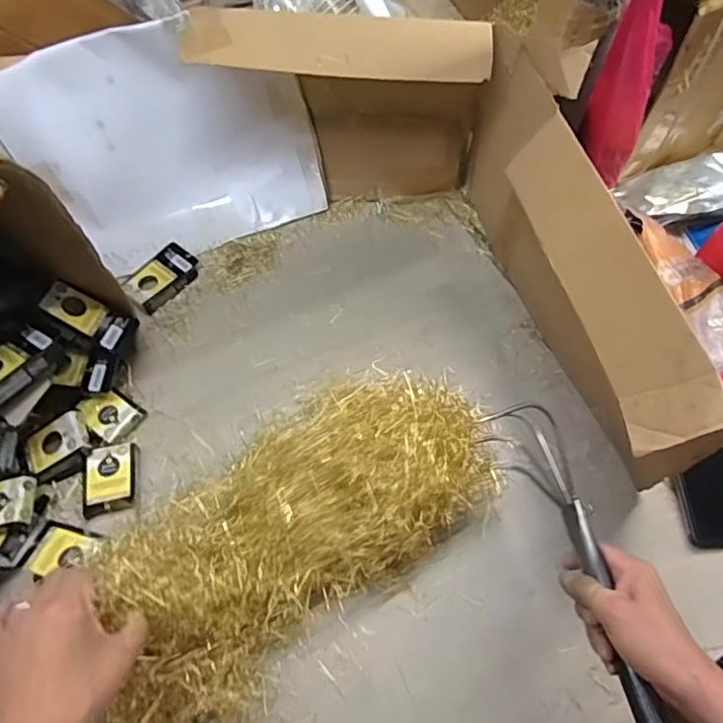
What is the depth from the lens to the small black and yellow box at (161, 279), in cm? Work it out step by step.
Edges: (136, 303), (193, 255)
Physical size parallel to the image plane ≈ 10.2 cm
Size in the image = √((193 - 136)² + (303 - 255)²) = 75 px
Focal length ≈ 560 px
Distance from the camera = focal length × physical size / size in the image = 560 × 10.2 / 75 = 76.2 cm
